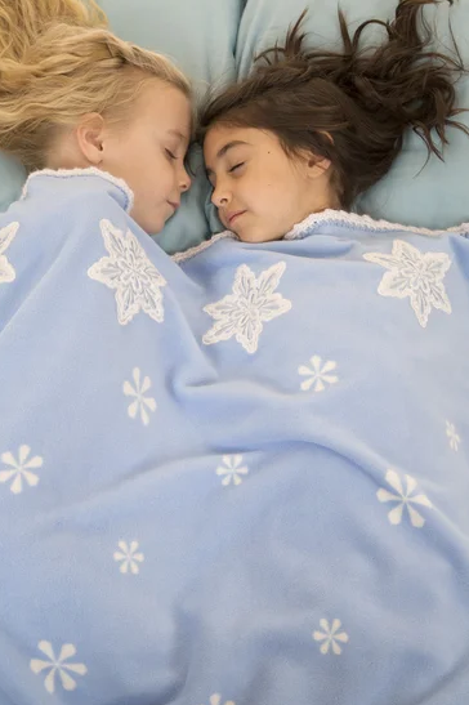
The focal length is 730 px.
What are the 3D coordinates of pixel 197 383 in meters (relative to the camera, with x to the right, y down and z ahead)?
(-0.05, 0.04, 1.05)

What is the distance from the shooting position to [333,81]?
4.43 feet

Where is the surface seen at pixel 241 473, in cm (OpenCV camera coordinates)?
(1, 16, 97)

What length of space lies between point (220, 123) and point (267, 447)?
0.68m

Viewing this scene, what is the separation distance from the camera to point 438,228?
133cm

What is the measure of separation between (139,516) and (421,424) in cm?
40

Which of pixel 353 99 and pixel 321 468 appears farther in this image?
pixel 353 99

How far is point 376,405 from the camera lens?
3.31ft

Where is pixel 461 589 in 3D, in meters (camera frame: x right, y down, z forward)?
(0.28, 0.29, 0.91)

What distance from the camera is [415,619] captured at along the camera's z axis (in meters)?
0.88

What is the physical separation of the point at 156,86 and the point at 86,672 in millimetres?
977

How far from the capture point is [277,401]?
3.30ft

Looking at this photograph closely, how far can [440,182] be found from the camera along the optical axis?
1.31 m

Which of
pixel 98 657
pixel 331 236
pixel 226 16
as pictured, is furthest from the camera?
pixel 226 16

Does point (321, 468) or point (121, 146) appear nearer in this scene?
point (321, 468)

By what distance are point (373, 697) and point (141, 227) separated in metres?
0.81

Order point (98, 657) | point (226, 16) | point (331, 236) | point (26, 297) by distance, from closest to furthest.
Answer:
point (98, 657) < point (26, 297) < point (331, 236) < point (226, 16)

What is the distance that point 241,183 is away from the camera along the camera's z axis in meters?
1.29

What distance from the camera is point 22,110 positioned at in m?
1.25

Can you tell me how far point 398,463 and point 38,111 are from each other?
84 cm

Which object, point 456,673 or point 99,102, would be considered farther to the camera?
point 99,102

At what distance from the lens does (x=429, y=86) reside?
1.30 meters

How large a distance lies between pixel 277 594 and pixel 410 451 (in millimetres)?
261
